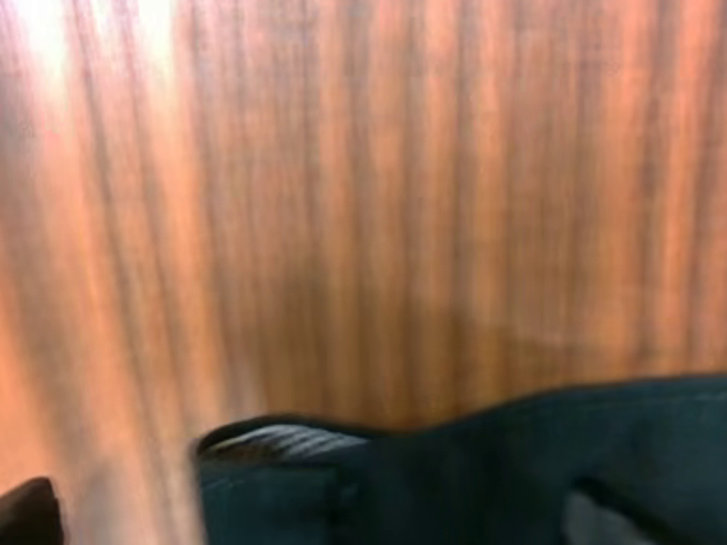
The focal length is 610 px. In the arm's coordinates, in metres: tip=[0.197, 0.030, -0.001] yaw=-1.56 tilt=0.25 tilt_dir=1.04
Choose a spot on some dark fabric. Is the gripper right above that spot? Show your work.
Dark fabric: pixel (387, 536)
Going straight down, the gripper lands at: (327, 474)
Error right in the picture: about 0.010 m
Error up in the picture: about -0.011 m
Picture right, in the arm's axes = (cos(yaw), sin(yaw)) = (cos(-1.56), sin(-1.56)) = (0.011, -1.000)
Picture up, in the arm's axes = (-sin(yaw), cos(yaw)) = (1.000, 0.011)
Move = error right * picture right + error up * picture up = 0.010 * (0.011, -1.000) + (-0.011) * (1.000, 0.011) = (-0.011, -0.010) m
Goal = tip + move = (0.197, 0.030) + (-0.011, -0.010) = (0.186, 0.020) m
Distance to move = sqrt((-0.011)^2 + (-0.010)^2) = 0.015 m
Lined up (within 0.02 m)? 0.015 < 0.02, so yes
